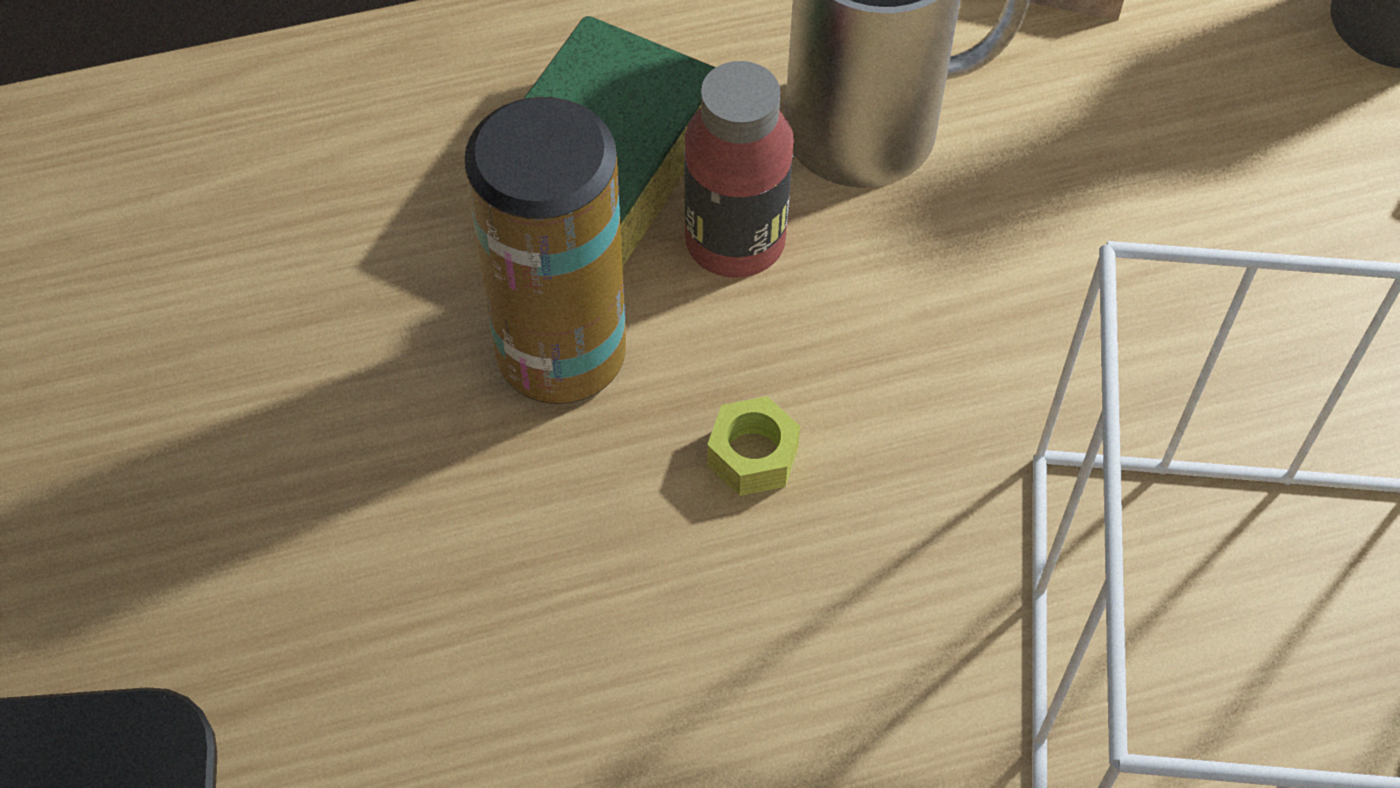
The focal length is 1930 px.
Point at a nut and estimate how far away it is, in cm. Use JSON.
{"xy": [753, 422], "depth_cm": 76.0}
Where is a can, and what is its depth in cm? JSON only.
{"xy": [549, 246], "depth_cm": 67.6}
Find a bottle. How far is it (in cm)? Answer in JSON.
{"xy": [737, 172], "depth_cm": 74.6}
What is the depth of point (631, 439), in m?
0.765
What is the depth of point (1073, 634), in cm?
72.4
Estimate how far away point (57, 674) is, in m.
0.713
